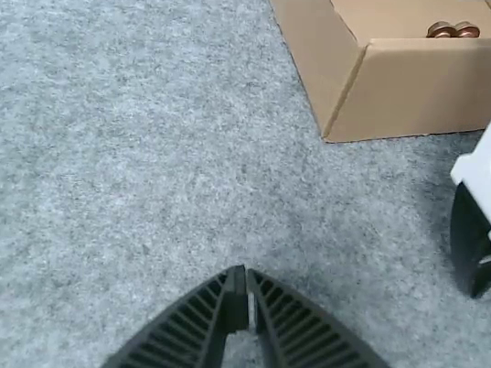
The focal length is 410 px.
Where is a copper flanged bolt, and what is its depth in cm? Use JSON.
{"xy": [442, 28], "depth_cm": 28.3}
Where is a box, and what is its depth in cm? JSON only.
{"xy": [378, 81], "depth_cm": 19.8}
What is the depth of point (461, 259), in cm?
16.9
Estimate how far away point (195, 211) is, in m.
0.199
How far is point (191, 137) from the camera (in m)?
0.219
